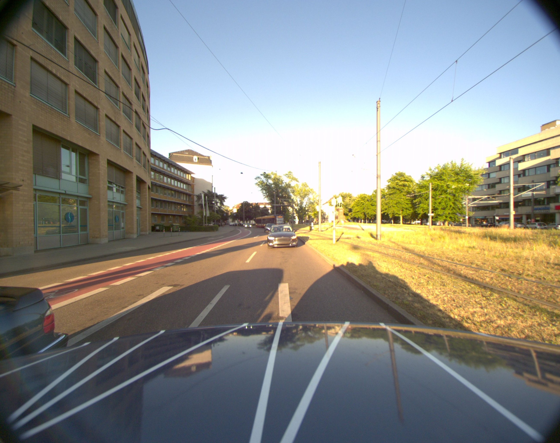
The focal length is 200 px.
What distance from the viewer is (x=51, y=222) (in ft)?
39.2

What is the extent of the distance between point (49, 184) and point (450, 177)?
65031mm

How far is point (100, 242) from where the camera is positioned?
15.0 meters

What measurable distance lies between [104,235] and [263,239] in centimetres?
1307

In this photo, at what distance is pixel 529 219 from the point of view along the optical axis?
52346 mm

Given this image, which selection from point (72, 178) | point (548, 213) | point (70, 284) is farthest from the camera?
point (548, 213)

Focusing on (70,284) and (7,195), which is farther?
(7,195)

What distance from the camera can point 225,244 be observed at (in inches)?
653

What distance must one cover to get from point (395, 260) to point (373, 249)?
3.31m

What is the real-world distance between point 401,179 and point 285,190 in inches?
1441

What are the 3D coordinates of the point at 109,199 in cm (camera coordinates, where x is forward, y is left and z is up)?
(1728, 1508, 216)

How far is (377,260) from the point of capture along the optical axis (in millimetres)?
8107

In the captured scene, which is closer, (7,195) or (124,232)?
(7,195)

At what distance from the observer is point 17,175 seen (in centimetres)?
965

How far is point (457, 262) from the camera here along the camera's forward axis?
308 inches

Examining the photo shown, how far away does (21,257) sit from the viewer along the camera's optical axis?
973 centimetres

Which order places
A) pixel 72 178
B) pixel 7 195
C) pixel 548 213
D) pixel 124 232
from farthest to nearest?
pixel 548 213, pixel 124 232, pixel 72 178, pixel 7 195

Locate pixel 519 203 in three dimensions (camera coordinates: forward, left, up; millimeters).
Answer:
(57264, -69411, 6012)

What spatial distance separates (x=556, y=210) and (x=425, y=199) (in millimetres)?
24791

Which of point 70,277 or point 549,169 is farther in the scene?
point 549,169

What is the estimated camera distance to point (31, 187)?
1023 cm

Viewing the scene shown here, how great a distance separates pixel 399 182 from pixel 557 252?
53.5 metres

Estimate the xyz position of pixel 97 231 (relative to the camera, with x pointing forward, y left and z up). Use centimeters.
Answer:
(1488, 1389, -57)
